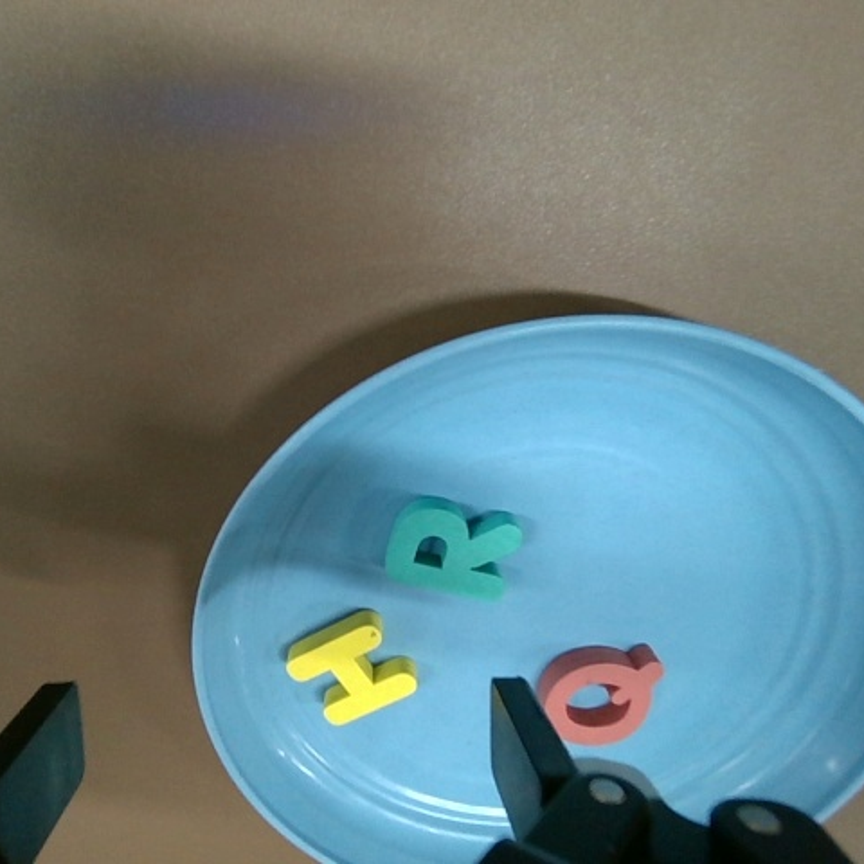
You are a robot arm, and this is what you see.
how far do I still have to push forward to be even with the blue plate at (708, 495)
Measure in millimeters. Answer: Approx. 29 mm.
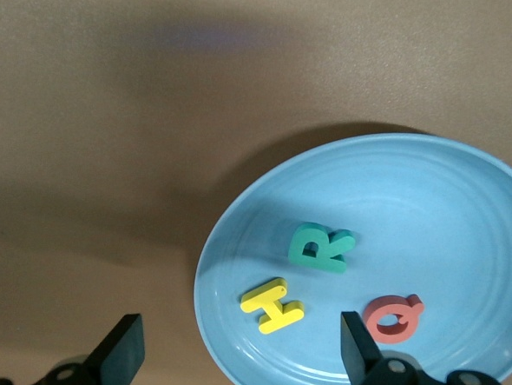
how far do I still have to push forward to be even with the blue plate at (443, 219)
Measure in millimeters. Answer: Approx. 26 mm.
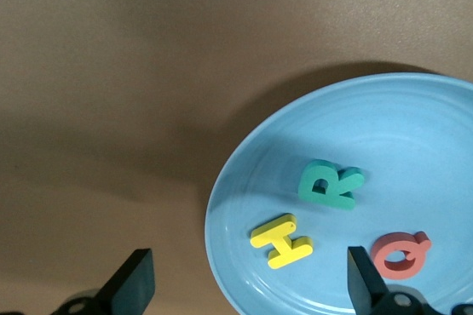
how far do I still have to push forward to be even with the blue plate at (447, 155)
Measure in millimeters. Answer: Approx. 25 mm.
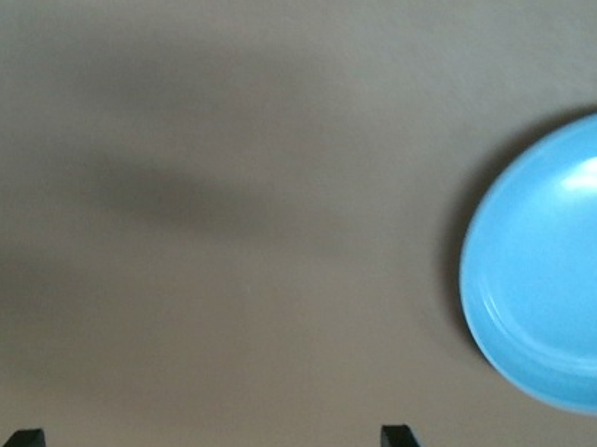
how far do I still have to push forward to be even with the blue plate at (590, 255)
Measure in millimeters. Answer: Approx. 199 mm.
